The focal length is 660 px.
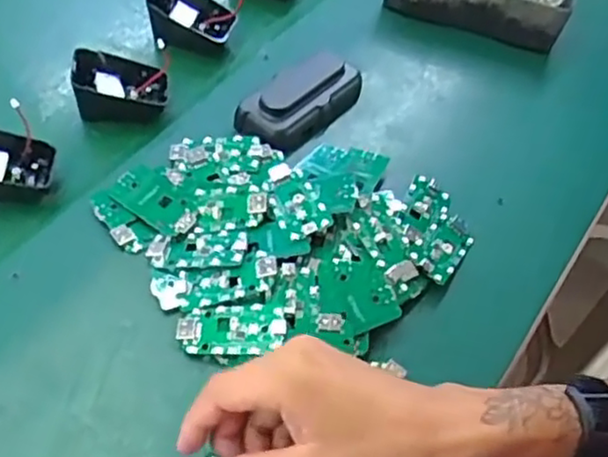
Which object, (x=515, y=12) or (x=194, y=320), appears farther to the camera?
(x=515, y=12)

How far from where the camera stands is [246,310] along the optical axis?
398 mm

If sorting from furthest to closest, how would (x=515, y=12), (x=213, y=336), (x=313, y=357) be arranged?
(x=515, y=12)
(x=213, y=336)
(x=313, y=357)

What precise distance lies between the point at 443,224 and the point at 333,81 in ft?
0.478

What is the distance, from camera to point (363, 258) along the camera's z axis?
43.0 centimetres

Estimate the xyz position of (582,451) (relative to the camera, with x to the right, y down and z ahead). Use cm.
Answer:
(14.7, 11.8, 33.9)

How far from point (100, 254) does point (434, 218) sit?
0.749 feet

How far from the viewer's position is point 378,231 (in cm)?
44.0

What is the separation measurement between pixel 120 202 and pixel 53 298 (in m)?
0.080

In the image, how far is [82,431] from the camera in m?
0.360

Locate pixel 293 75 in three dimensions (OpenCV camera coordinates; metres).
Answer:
(-0.008, -0.118, 0.528)

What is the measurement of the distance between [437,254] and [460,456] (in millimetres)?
166

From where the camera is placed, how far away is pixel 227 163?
0.477m

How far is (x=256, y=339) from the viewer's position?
390 mm

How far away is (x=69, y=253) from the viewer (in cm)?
42.8

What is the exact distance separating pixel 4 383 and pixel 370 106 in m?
0.342

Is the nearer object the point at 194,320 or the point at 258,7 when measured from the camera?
the point at 194,320

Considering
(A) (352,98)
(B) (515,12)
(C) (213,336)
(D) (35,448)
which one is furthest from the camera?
(B) (515,12)

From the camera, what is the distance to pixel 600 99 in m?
0.610

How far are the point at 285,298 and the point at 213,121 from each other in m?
0.183

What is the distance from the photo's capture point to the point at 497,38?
0.613 meters

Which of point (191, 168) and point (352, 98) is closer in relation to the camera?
point (191, 168)

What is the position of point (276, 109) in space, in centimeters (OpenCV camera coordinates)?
(-2.0, -8.6, 49.4)
